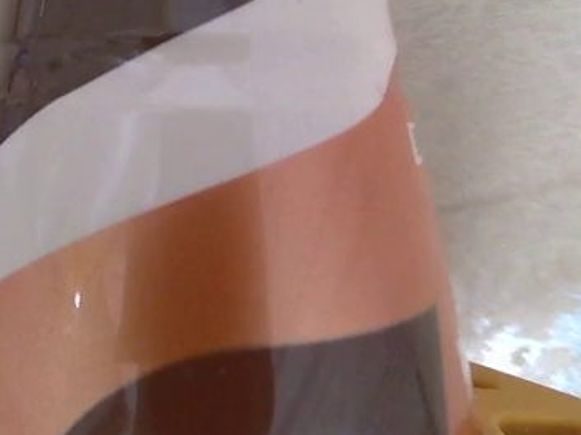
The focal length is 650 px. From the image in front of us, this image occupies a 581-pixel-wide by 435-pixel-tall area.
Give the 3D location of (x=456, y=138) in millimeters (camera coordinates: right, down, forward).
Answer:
(25, -13, 105)

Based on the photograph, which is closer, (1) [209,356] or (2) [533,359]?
(1) [209,356]

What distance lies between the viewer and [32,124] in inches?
2.33

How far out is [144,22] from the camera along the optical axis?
58mm

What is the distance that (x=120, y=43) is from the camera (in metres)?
0.058

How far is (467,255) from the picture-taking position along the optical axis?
111 mm

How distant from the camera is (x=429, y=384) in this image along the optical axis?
65mm

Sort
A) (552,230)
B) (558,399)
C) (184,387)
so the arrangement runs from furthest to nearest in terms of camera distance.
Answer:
(552,230) > (558,399) > (184,387)

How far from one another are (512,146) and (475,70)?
1.3cm

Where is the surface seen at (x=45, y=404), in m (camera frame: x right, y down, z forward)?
(-0.021, 0.016, 0.055)

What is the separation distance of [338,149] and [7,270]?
3.3 centimetres

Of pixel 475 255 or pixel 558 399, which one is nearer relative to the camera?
pixel 558 399

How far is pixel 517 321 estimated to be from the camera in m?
0.116

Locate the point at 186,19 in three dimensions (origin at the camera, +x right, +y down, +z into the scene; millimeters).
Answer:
(-10, -19, 59)

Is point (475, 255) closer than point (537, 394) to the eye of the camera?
No

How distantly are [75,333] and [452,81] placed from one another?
70mm

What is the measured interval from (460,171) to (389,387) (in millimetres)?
54

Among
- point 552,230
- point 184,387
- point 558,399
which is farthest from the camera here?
point 552,230

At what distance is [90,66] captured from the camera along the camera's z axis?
5.8 cm

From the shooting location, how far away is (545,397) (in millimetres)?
82

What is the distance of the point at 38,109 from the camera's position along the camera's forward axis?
59mm

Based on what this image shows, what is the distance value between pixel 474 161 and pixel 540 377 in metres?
0.040
